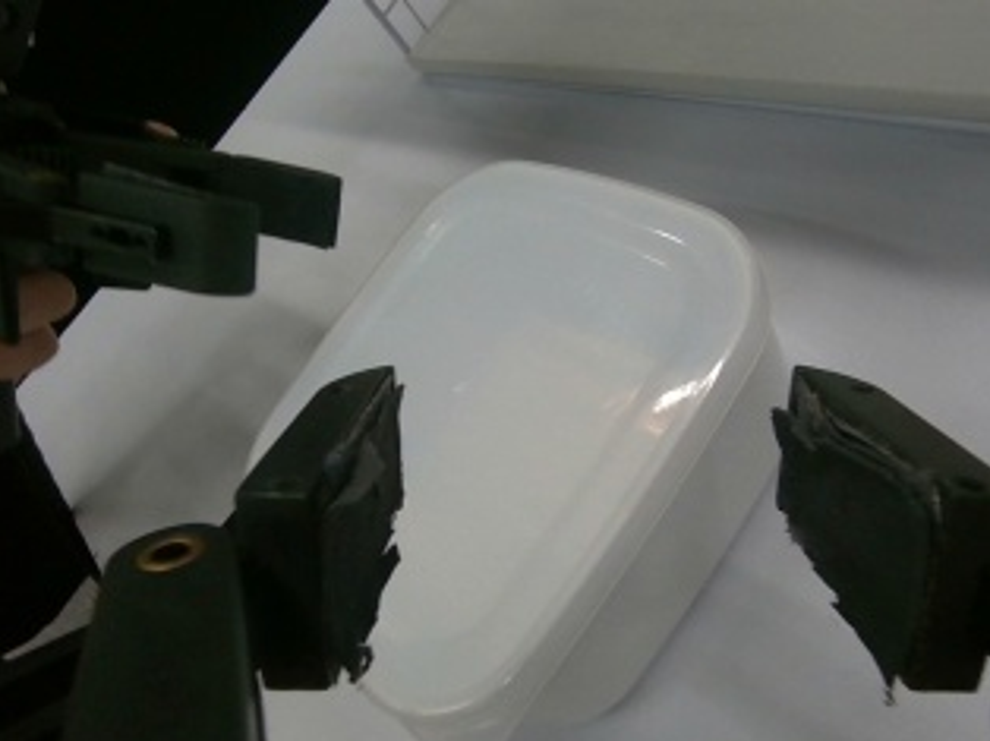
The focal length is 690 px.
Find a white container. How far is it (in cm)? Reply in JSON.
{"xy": [562, 304], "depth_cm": 15.9}
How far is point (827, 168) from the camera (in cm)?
21.5
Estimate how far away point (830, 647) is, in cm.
15.7
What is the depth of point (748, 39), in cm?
24.0
